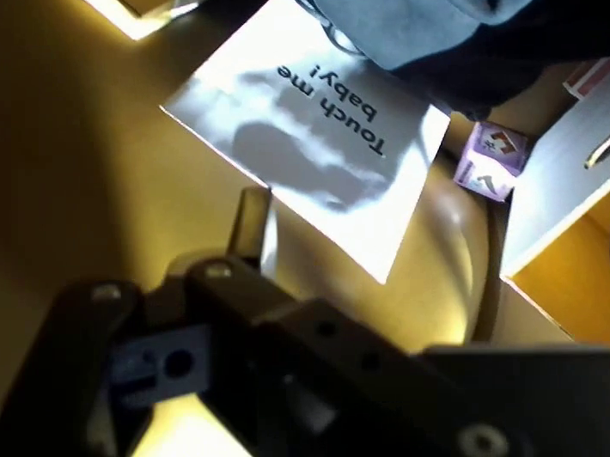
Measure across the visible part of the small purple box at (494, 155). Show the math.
True size ≈ 8.8 cm
Edge pixels: (478, 193), (506, 128)
Size in pixels = √((506 − 478)² + (193 − 128)²) = 71 px
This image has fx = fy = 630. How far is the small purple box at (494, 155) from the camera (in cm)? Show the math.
Distance from the camera = focal length × true size / size in pixels = 630 × 8.8 / 71 = 78.1 cm
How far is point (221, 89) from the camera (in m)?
0.552
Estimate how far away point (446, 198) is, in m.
0.702
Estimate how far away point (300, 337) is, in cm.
8.9
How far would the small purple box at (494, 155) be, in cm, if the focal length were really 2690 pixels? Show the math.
Distance from the camera = focal length × true size / size in pixels = 2690 × 8.8 / 71 = 333.4 cm
